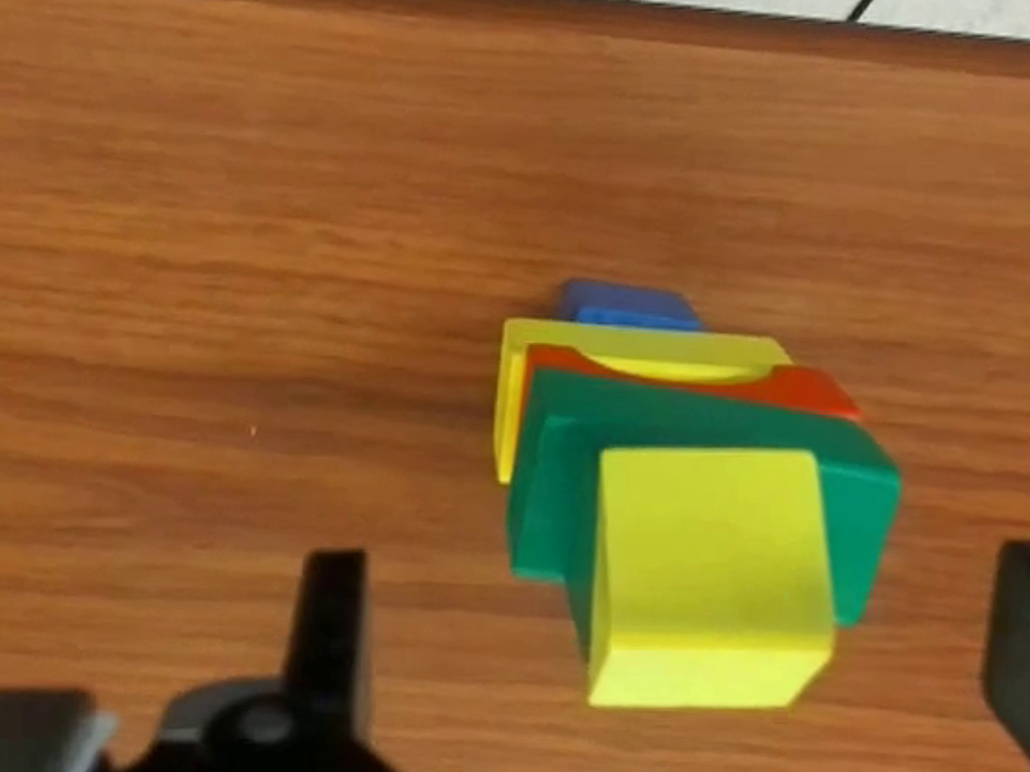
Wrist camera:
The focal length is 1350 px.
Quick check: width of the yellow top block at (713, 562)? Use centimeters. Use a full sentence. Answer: To grasp the yellow top block at (713, 562), the gripper must open about 3 cm.
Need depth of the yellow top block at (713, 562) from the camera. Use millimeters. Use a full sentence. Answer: From where the picture was taken, the yellow top block at (713, 562) is about 166 mm away.
